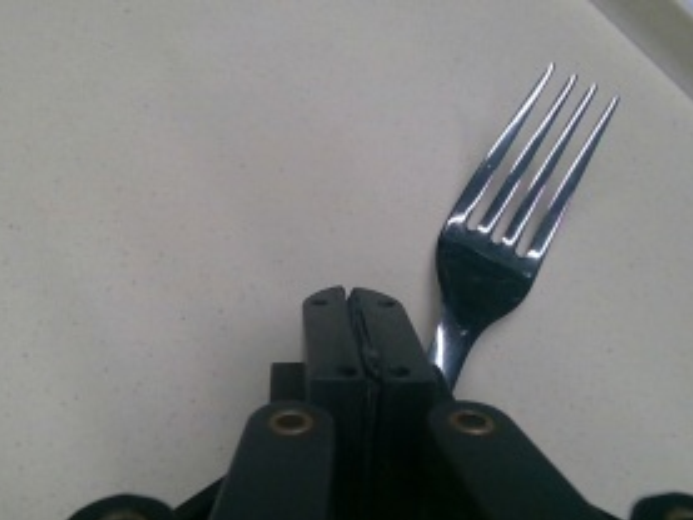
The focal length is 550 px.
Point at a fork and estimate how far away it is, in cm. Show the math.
Pixel: (489, 266)
Opposite edges: (455, 203), (547, 249)
Apparent span = sqrt((547 - 455)^2 + (249 - 203)^2) = 103 px
Real span: about 2.4 cm
Distance from the camera = focal length * real span / apparent span = 550 * 2.4 / 103 = 12.8 cm
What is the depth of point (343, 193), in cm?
13.1
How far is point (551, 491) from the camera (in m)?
0.057
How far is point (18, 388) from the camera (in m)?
0.105
